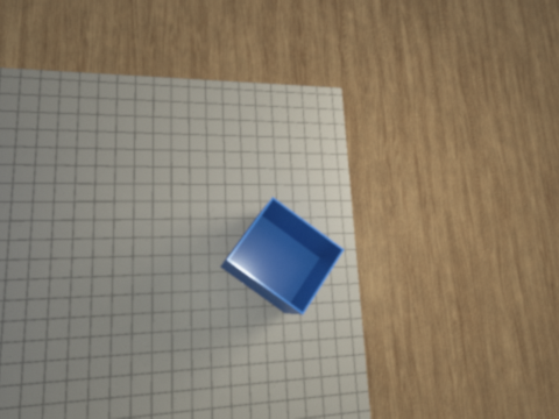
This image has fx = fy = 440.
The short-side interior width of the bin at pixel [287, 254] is 0.13 meters.
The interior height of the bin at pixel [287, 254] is 0.14 meters.
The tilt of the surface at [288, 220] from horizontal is 90 degrees.
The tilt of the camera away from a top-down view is 17 degrees.
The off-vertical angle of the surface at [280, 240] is 90 degrees.
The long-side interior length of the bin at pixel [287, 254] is 0.15 meters.
